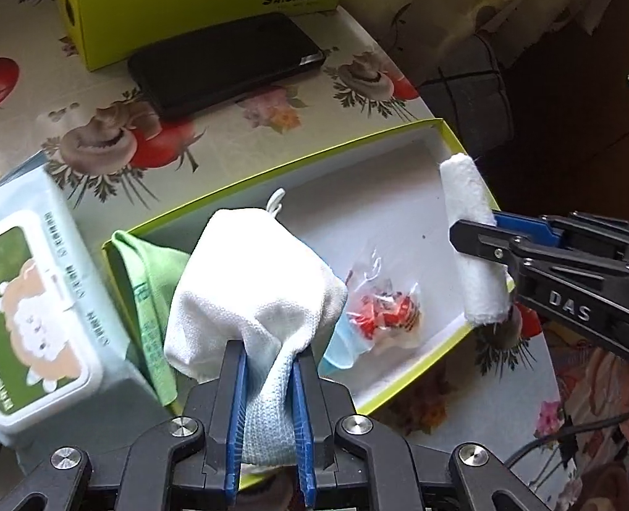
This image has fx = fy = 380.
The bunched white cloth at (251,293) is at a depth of 115mm.
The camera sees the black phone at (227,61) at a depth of 278mm.
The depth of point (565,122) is 719mm.
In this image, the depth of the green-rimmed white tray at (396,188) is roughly 301mm.
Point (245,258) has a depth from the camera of 125mm.
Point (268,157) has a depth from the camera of 274mm.
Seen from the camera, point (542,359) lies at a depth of 317mm.
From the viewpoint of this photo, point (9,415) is 115mm away.
